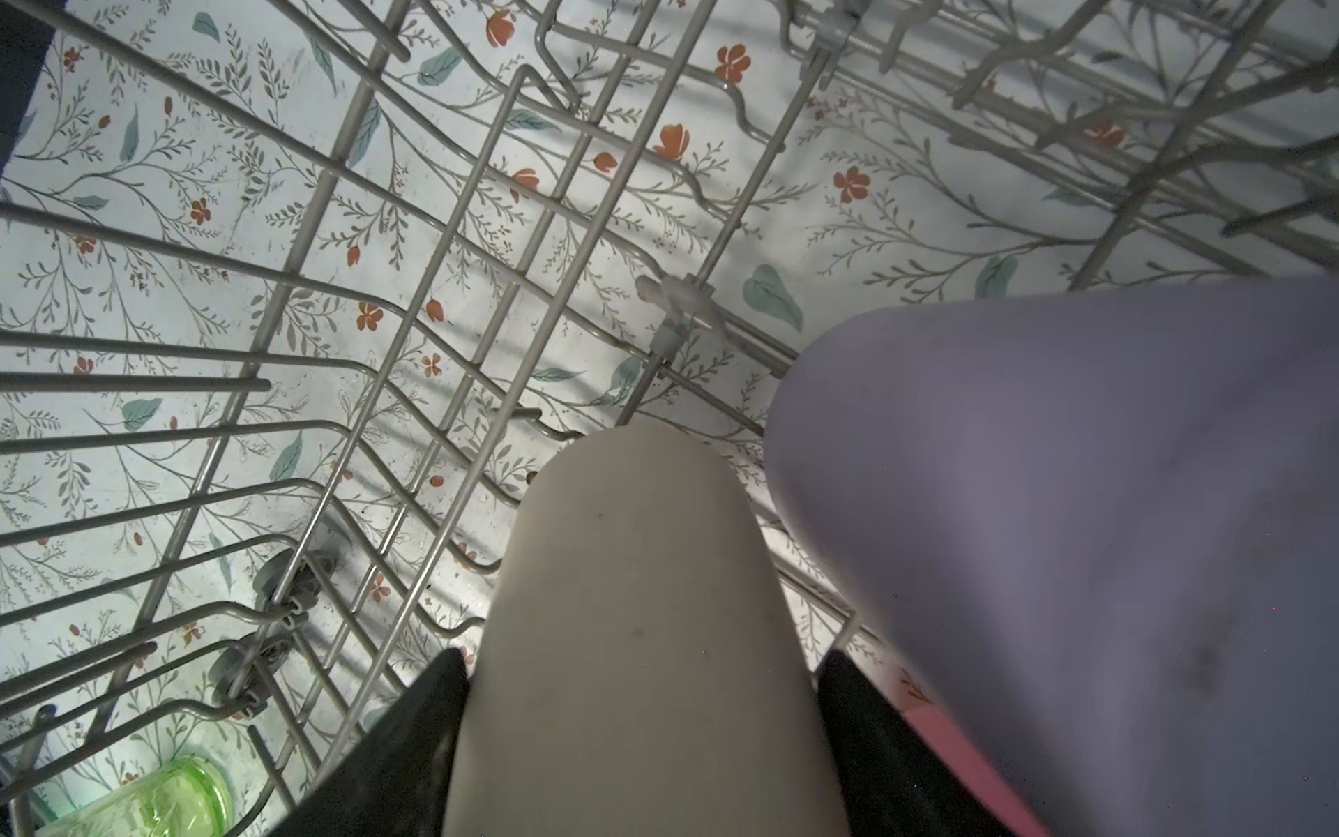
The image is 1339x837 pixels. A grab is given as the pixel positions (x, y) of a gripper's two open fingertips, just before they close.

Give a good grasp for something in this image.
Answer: [[603, 379], [753, 323]]

